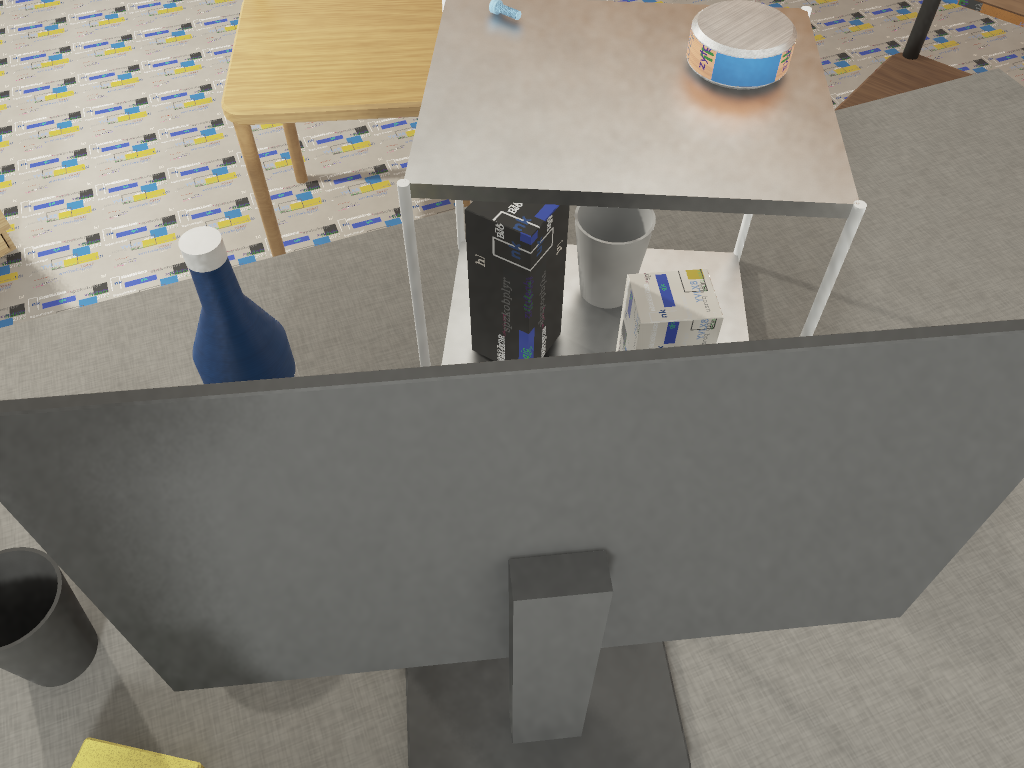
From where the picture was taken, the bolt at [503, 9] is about 30.1 in away.
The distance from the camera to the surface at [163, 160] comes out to 83.2 in.
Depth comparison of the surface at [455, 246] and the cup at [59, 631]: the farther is the surface at [455, 246].
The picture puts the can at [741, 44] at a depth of 26.8 in.
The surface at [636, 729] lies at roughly 27.0 in from the camera.
